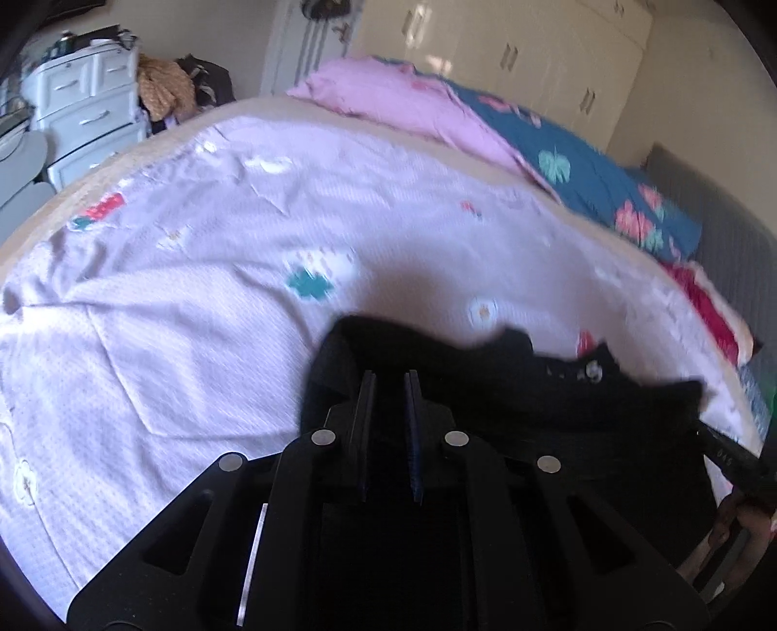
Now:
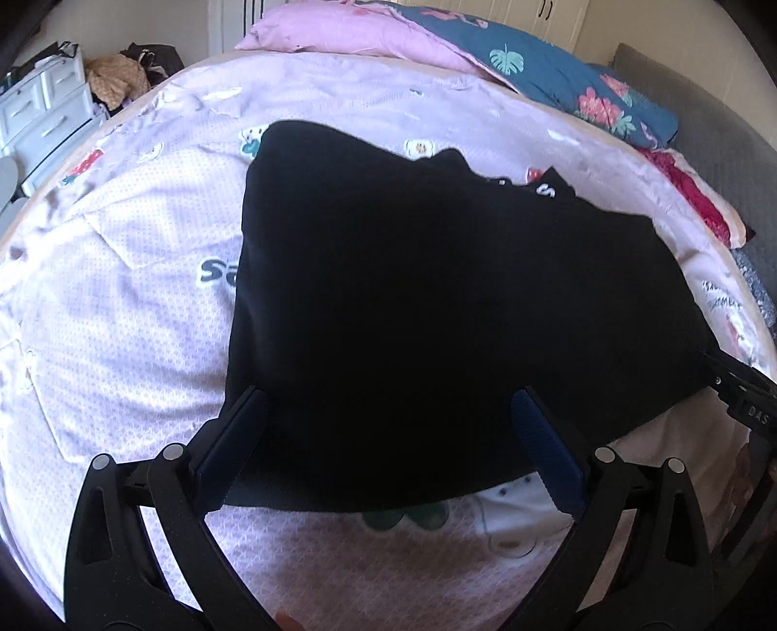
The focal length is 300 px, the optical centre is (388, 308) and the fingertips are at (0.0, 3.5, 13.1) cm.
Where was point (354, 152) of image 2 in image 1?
[430, 354]
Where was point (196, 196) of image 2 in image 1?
[229, 351]
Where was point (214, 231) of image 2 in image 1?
[254, 418]
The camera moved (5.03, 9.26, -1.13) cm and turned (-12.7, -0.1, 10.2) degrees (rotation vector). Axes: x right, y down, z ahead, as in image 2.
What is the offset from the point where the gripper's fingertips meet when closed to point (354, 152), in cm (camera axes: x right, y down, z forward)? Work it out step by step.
Same point in image 1: (430, 354)
Lens distortion: too large to triangulate
Depth ≈ 17.1 cm
Right of the camera ≈ -2.2 cm
Down from the camera ≈ -10.0 cm
From the fingertips = (right, down, depth) - fingertips = (-2.2, -10.0, 17.1) - (0.0, 3.5, 13.1) = (-2.2, -13.5, 4.0) cm
Between the fingers? no
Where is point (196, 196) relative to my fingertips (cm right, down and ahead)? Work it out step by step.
Same point in image 1: (229, 351)
Lens distortion: too large to triangulate
Depth ≈ 18.6 cm
Right of the camera ≈ -14.9 cm
Down from the camera ≈ -8.8 cm
From the fingertips = (right, down, depth) - fingertips = (-14.9, -8.8, 18.6) - (0.0, 3.5, 13.1) = (-14.9, -12.3, 5.5) cm
Between the fingers? no
